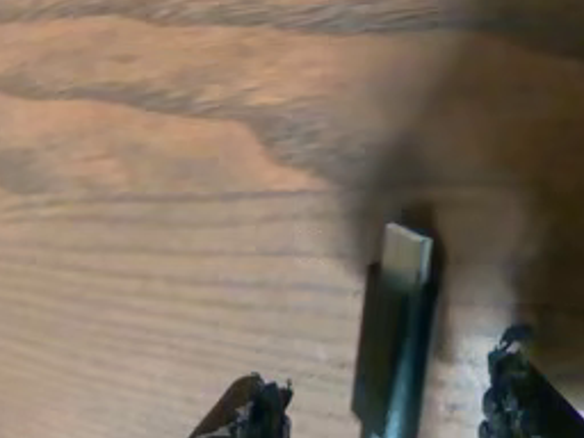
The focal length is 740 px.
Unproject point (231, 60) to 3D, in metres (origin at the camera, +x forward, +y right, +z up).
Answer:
(0.106, -0.008, 0.023)

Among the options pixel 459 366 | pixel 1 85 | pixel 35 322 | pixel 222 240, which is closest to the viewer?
pixel 459 366

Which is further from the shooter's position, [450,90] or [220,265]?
[220,265]

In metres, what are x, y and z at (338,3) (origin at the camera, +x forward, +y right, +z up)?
(0.090, 0.006, 0.027)

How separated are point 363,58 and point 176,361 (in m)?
0.082

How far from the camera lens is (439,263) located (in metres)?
0.099

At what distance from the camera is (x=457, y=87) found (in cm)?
8.5

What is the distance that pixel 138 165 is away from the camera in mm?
130

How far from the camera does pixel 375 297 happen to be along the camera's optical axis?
10.2 centimetres

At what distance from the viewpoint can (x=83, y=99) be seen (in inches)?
5.18

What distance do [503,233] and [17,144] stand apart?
103mm

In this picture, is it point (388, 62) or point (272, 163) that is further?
point (272, 163)

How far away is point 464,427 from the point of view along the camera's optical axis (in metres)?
0.109

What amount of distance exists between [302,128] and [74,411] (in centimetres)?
11.7

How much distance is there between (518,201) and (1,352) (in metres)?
0.156

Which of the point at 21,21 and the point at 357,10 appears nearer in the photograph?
the point at 357,10

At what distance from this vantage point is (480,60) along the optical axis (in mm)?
82

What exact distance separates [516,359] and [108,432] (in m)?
0.120

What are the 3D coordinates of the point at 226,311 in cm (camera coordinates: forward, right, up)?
(13.3, -1.1, -1.6)

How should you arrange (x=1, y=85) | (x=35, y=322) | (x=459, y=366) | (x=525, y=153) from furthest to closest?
(x=35, y=322), (x=1, y=85), (x=459, y=366), (x=525, y=153)

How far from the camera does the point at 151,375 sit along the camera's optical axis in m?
0.159

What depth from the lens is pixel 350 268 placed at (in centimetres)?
10.9
